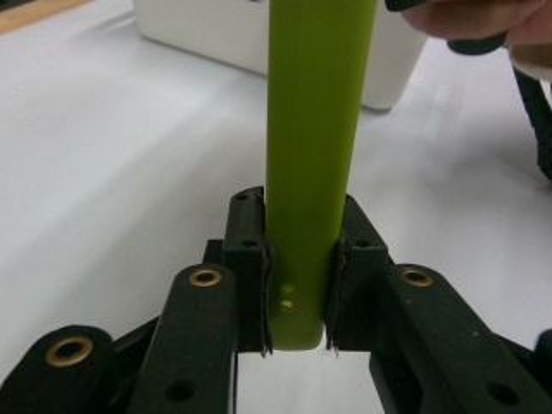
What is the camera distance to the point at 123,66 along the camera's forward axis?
1.076 feet

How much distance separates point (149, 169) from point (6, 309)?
0.369 feet

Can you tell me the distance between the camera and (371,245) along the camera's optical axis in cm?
8.0

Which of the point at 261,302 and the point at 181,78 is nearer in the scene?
the point at 261,302

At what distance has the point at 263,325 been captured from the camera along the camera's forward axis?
0.280 ft

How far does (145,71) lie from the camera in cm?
32.6

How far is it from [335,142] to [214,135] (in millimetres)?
211

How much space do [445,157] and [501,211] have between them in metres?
0.06

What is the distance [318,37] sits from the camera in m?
0.06

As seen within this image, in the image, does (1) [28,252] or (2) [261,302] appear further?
(1) [28,252]

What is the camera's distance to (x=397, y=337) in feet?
0.22

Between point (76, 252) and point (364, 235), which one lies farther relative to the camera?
point (76, 252)

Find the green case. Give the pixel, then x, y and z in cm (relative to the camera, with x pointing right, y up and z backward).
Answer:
[311,173], at (0.7, 0.7, -7.7)

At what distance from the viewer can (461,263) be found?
22.1 centimetres

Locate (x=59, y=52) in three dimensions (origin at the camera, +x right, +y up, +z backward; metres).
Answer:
(-0.201, 0.143, -0.334)

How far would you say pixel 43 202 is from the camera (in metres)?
0.21

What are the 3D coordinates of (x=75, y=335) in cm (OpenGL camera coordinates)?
(-3.3, -2.1, -5.9)

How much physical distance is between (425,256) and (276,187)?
6.61 inches
